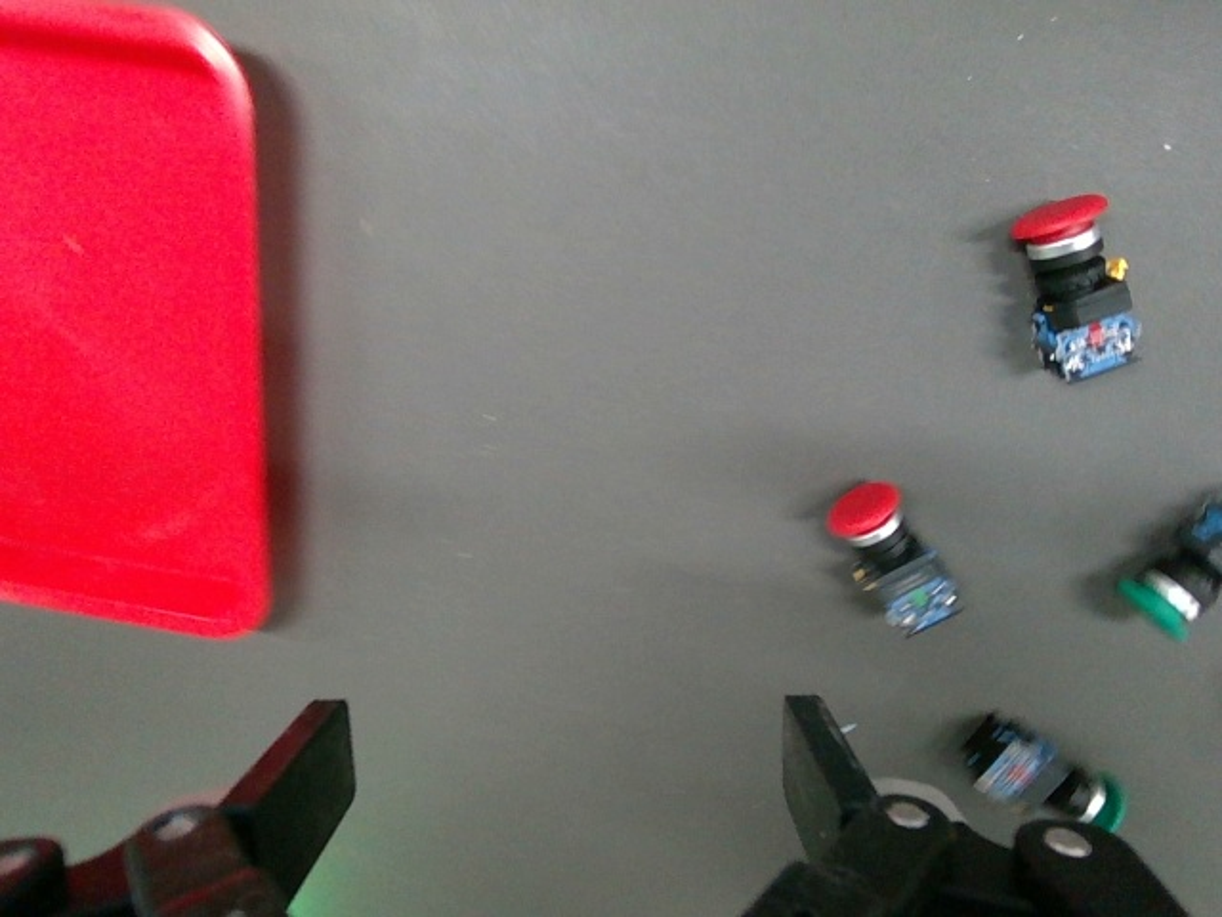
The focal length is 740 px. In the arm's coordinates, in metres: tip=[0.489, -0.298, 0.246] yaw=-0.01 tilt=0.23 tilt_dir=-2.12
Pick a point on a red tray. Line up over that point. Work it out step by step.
Red tray: at (134, 505)
Spot straight below the gripper: (652, 451)
Error right in the image ≈ -0.318 m
Error up in the image ≈ -0.038 m
Image right, in the arm's axes = (cos(yaw), sin(yaw)) = (cos(-0.01), sin(-0.01)) = (1.000, -0.010)
Image up, in the arm's axes = (-sin(yaw), cos(yaw)) = (0.010, 1.000)
Move = error right × image right + error up × image up = -0.318 × (1.000, -0.010) + (-0.038) × (0.010, 1.000) = (-0.318, -0.035) m
Goal = tip + move = (0.489, -0.298) + (-0.318, -0.035) = (0.171, -0.333) m
Length of the move = √((-0.318)² + (-0.035)²) = 0.320 m
Lined up before the move (within 0.02 m)? 0.320 ≥ 0.02, so no
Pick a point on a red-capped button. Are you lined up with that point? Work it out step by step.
Red-capped button: at (1066, 218)
Spot straight below the gripper: (652, 451)
Error right in the image ≈ 0.183 m
Error up in the image ≈ 0.116 m
Image right, in the arm's axes = (cos(yaw), sin(yaw)) = (cos(-0.01), sin(-0.01)) = (1.000, -0.010)
Image up, in the arm's axes = (-sin(yaw), cos(yaw)) = (0.010, 1.000)
Move = error right × image right + error up × image up = 0.183 × (1.000, -0.010) + 0.116 × (0.010, 1.000) = (0.184, 0.114) m
Goal = tip + move = (0.489, -0.298) + (0.184, 0.114) = (0.673, -0.184) m
Length of the move = √(0.184² + 0.114²) = 0.216 m
Lined up (within 0.02 m)? 0.216 ≥ 0.02, so no
